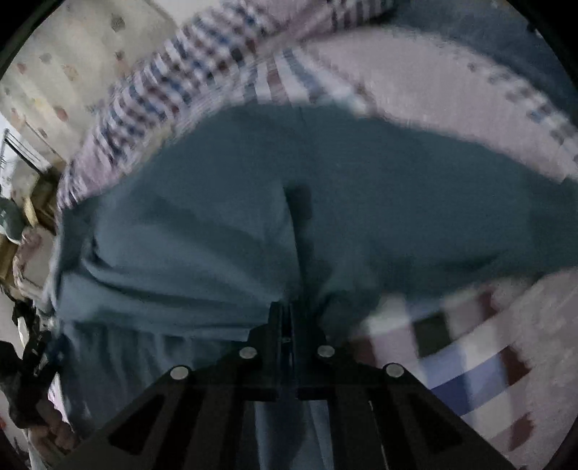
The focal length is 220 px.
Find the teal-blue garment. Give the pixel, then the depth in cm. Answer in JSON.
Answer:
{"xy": [252, 202], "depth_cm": 16.8}

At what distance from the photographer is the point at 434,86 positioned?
17.3cm

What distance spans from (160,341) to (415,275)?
19.6 cm

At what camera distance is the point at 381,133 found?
0.532 feet

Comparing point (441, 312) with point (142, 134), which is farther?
point (142, 134)

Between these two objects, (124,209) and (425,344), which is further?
(124,209)

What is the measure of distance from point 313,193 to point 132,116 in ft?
2.16

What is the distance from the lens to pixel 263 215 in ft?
0.53

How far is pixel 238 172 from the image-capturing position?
0.18m

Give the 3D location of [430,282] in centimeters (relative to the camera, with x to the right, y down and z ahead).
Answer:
(8.9, 2.0, 11.5)

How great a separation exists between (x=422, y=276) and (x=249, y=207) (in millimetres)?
131

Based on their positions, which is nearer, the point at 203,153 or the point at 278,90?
the point at 203,153

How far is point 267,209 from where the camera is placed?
0.16m

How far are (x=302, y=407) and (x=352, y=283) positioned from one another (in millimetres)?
82

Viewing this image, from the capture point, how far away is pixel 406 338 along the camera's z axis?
11.0 cm

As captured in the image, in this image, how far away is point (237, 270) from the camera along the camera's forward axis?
0.486 feet

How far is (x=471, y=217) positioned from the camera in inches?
4.48

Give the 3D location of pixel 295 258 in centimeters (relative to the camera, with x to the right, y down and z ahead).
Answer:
(0.6, 0.5, 14.3)
